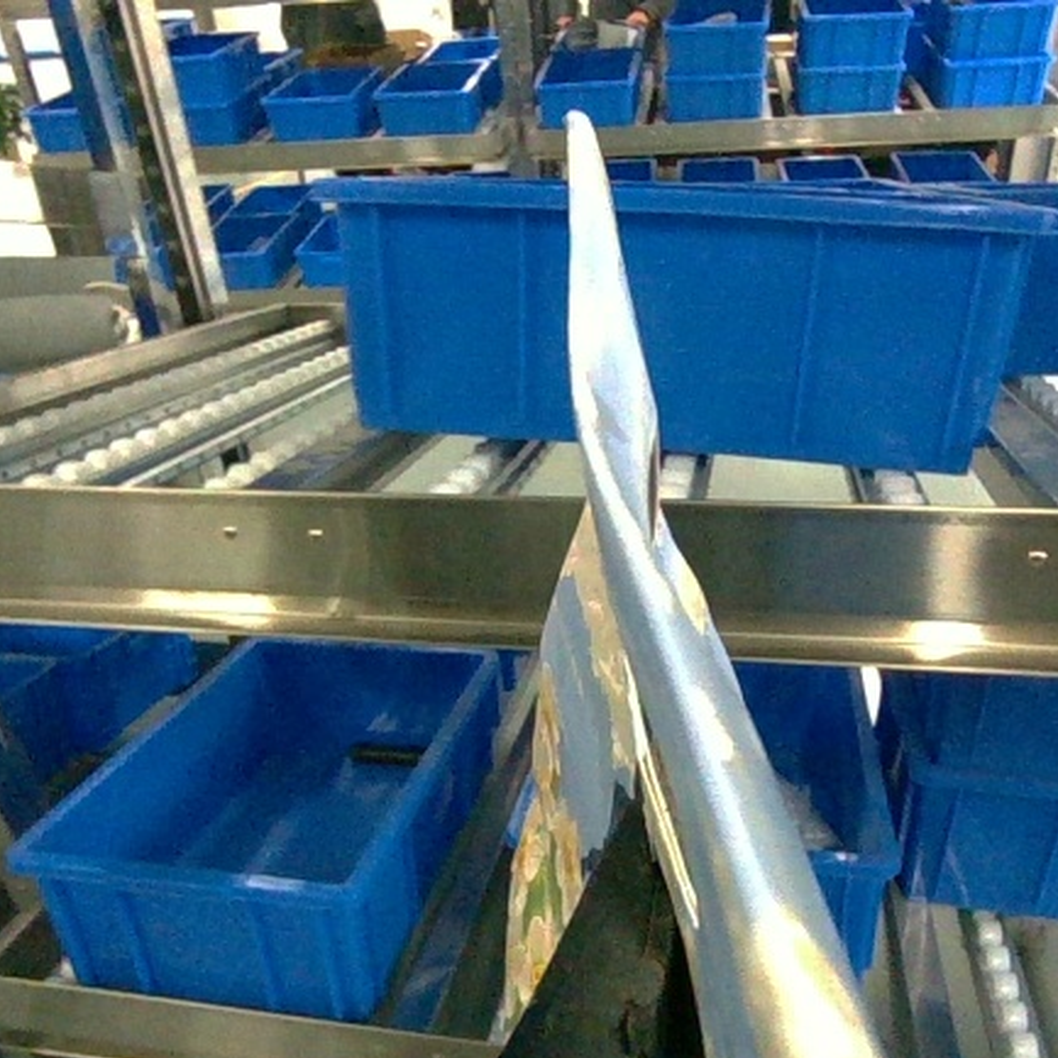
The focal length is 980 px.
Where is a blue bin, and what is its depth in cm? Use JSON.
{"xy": [194, 910], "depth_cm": 88.6}
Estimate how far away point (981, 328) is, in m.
0.60
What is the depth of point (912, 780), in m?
0.94
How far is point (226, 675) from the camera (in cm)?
121.2
